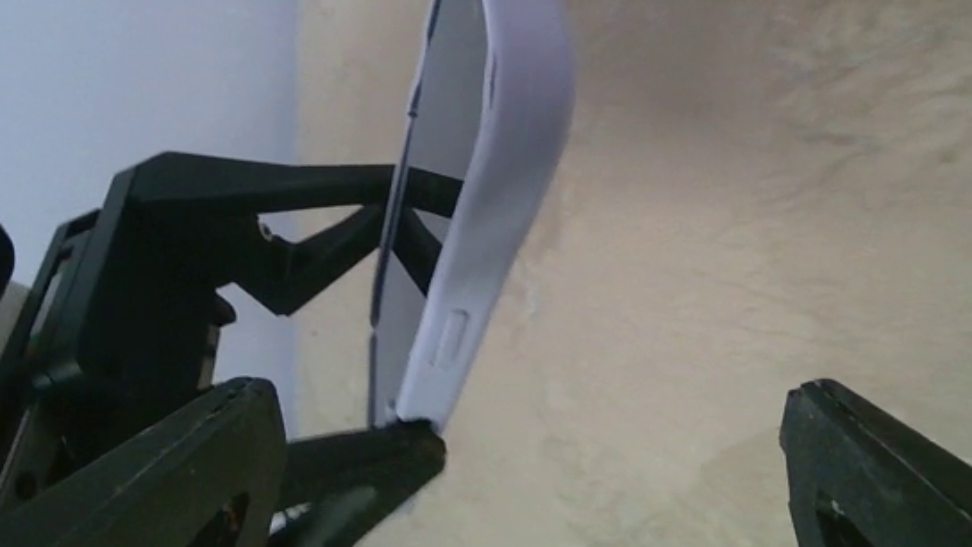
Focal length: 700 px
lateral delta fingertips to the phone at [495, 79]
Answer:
0.2 inches left
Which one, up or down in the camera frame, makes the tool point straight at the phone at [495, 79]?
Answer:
up
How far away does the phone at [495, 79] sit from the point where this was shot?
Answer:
approximately 3.6 inches
